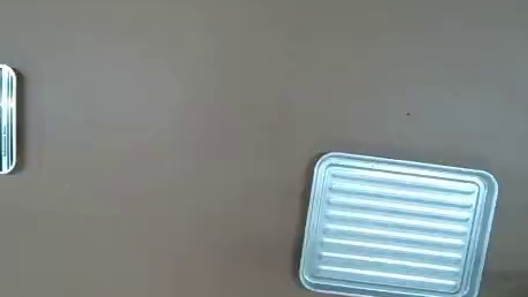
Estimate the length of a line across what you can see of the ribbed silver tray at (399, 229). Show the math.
Actual span ≈ 25.8 cm
Edge pixels: (307, 219), (488, 242)
Apparent span = sqrt((488 - 307)^2 + (242 - 219)^2) = 182 px
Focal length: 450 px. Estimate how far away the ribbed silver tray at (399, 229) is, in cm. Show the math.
Depth = focal length * actual span / apparent span = 450 * 25.8 / 182 = 63.8 cm
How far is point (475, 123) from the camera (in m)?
0.61
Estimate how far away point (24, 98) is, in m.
0.62
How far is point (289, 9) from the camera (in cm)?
60.2
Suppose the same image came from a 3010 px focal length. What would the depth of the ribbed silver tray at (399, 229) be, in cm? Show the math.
Depth = focal length * actual span / apparent span = 3010 * 25.8 / 182 = 426.7 cm
